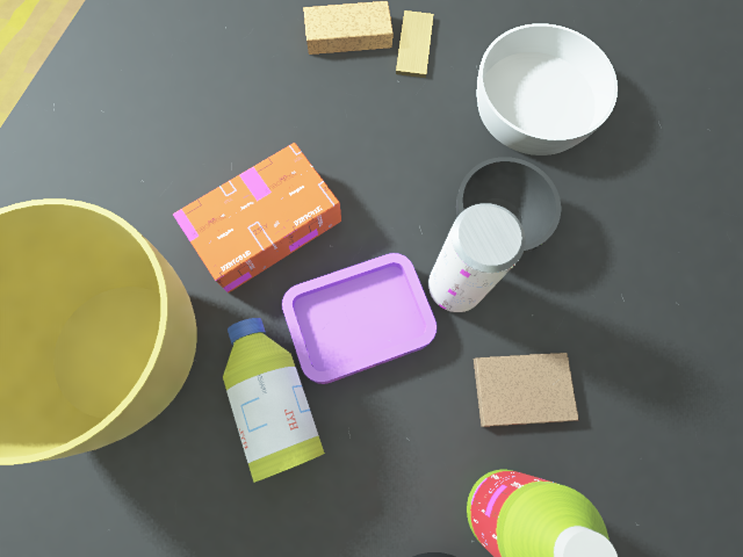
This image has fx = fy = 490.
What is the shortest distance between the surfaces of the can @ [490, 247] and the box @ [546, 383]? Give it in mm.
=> 45 mm
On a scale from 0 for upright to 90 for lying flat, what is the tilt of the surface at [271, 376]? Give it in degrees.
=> 67°
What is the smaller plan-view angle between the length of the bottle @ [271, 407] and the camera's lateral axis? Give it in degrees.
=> 69°
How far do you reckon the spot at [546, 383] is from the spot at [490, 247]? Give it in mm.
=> 166 mm
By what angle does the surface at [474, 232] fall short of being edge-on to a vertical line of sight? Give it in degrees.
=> 90°
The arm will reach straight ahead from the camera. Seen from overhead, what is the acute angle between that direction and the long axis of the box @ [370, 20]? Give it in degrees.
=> 80°
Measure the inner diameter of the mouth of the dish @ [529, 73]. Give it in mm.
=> 133 mm
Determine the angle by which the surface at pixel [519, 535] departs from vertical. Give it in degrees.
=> 33°
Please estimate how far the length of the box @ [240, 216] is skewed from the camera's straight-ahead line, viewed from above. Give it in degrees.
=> 51°
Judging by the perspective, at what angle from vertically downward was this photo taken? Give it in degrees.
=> 17°
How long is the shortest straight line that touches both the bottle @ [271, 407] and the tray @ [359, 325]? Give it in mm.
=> 5 mm
